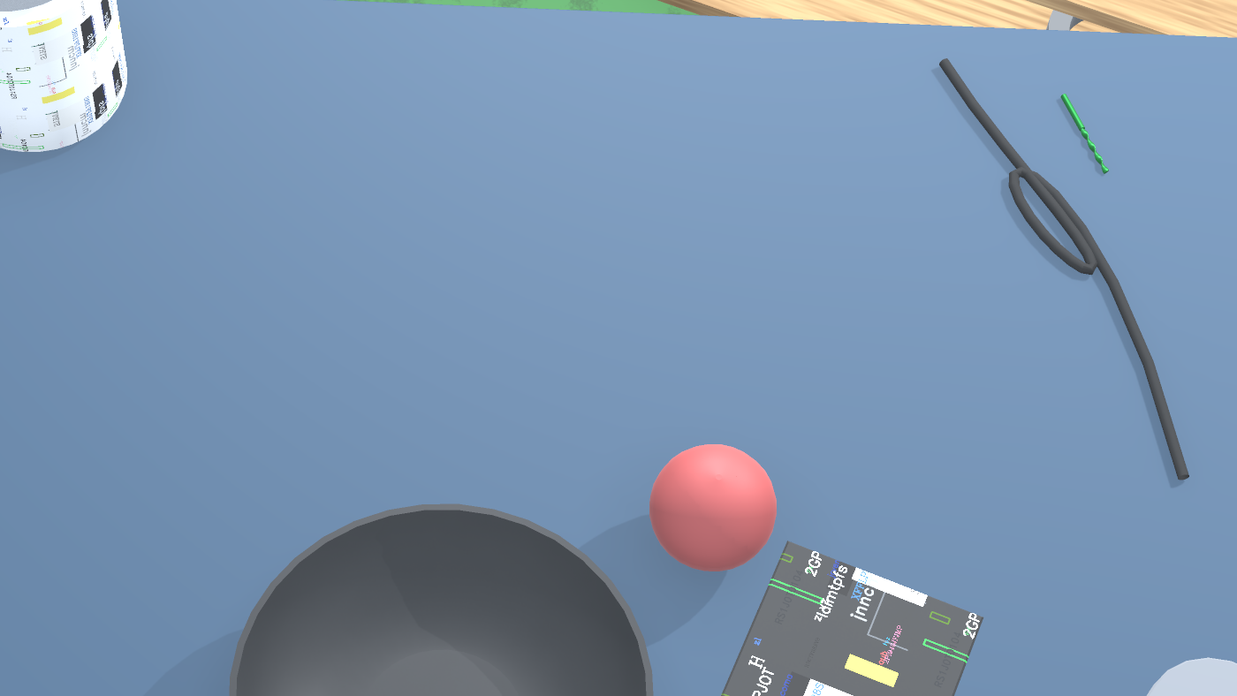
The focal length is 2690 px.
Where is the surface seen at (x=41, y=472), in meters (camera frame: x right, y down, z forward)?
(-0.261, 0.056, 1.220)

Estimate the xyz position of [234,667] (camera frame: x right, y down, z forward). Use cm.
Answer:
(-16.1, 13.4, 113.1)

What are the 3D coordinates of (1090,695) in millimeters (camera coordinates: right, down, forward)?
(209, 154, 1194)

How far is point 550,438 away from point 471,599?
0.312 feet

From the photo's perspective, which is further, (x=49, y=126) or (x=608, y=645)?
(x=49, y=126)

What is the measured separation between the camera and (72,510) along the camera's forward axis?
1.21m

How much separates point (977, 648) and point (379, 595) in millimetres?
267

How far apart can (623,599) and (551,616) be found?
0.130ft

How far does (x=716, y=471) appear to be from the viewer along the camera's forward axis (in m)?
1.18

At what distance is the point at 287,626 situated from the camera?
3.808 ft

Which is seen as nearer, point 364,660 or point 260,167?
point 364,660

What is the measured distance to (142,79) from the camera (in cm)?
133.8

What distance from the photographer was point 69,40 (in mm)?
1246

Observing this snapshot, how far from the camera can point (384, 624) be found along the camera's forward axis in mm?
1183

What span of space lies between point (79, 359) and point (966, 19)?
1193mm

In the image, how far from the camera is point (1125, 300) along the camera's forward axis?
1.30m

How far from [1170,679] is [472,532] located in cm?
30.6

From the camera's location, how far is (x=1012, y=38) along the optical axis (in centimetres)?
138.5

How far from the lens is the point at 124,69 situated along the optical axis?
1318 mm

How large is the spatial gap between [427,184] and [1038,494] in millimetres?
331
